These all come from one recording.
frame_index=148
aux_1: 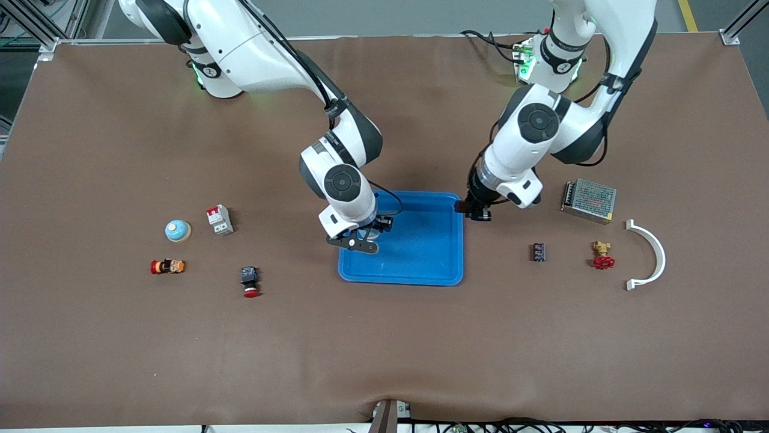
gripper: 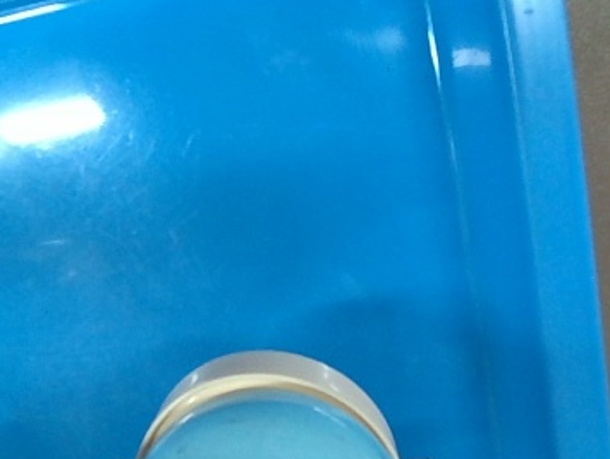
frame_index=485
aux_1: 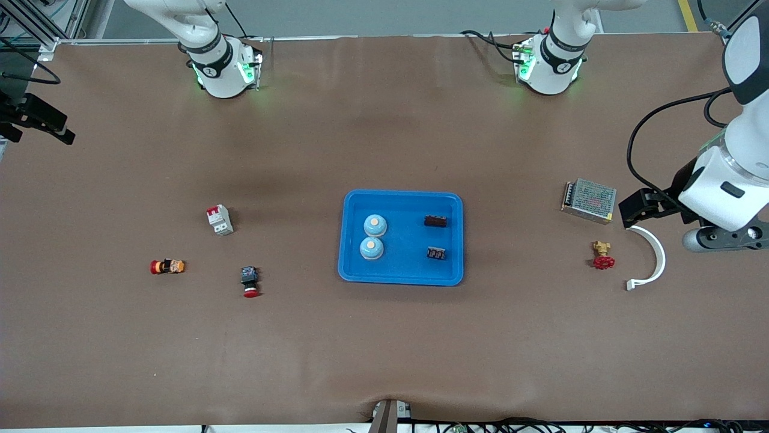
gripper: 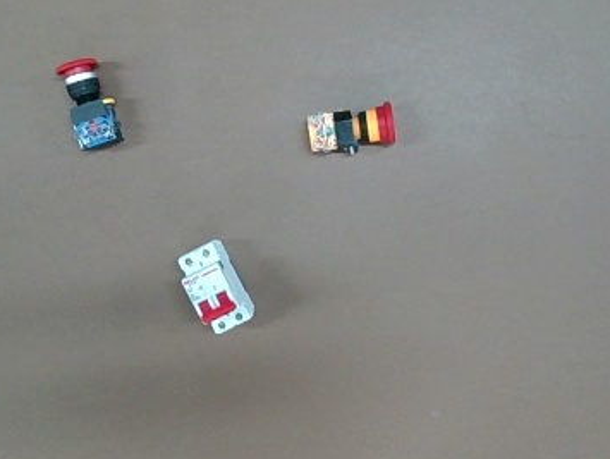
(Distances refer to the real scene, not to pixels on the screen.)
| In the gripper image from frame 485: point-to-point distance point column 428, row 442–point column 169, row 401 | 10.1 in. |
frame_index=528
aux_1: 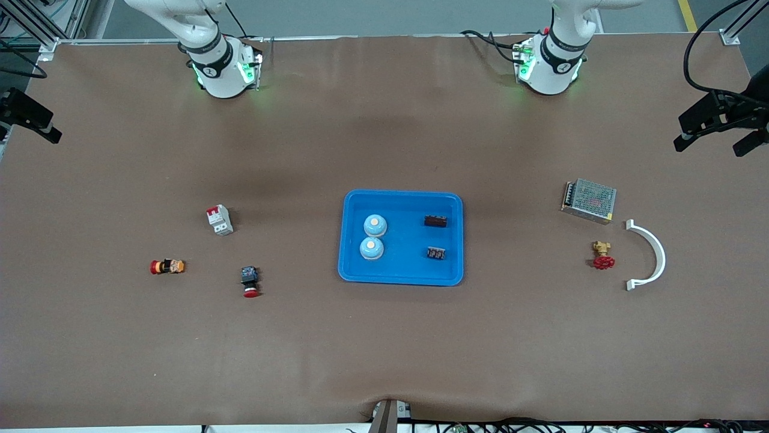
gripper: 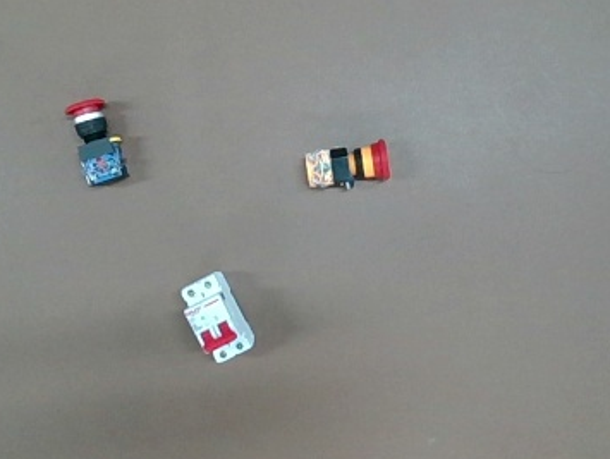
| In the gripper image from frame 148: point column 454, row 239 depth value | 6.9 in. |
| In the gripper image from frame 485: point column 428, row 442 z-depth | 25.3 in. |
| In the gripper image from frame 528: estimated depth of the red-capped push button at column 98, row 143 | 24.6 in. |
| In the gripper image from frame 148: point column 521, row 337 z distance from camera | 6.4 in. |
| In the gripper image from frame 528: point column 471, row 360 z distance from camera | 25.6 in. |
